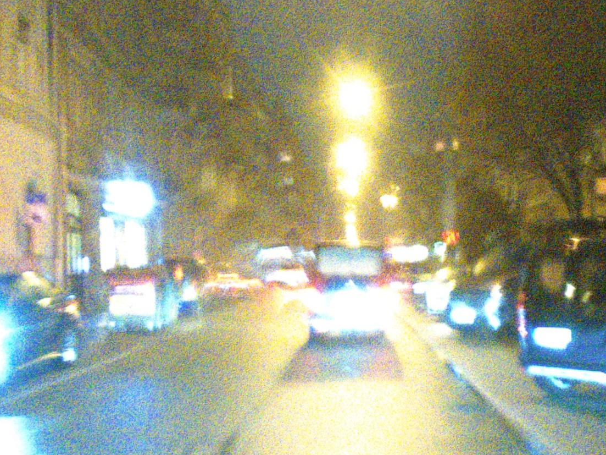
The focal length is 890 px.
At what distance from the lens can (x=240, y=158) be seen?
2682 inches

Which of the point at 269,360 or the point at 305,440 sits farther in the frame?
the point at 269,360

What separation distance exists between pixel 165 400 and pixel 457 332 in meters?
9.16

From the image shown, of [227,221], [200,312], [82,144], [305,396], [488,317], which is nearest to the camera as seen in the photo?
[305,396]

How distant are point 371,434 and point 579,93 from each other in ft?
39.7

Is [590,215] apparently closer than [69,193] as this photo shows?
Yes

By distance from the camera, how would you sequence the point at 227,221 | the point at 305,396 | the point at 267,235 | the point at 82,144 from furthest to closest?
the point at 267,235
the point at 227,221
the point at 82,144
the point at 305,396

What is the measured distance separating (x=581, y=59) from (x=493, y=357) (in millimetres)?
8562

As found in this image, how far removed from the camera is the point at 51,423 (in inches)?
352

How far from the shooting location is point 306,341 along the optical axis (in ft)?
58.7

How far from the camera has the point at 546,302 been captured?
31.9 feet

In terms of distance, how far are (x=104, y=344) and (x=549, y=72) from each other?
11689mm

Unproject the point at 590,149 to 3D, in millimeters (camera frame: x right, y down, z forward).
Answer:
(5990, -1546, 18233)

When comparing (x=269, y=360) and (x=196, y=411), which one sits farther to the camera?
(x=269, y=360)

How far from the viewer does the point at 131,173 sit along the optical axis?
33.7m

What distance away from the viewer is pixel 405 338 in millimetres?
18989

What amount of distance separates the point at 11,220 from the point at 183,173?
19.1 m

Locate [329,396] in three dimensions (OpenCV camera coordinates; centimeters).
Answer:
(33, 198, 1085)

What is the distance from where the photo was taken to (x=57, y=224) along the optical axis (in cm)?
2161

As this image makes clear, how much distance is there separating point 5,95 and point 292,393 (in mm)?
13384

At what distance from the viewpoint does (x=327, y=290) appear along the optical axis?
17.7 metres

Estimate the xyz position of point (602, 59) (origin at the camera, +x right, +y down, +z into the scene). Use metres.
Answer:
(6.29, -3.36, 18.36)

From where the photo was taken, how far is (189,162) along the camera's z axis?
45615 millimetres
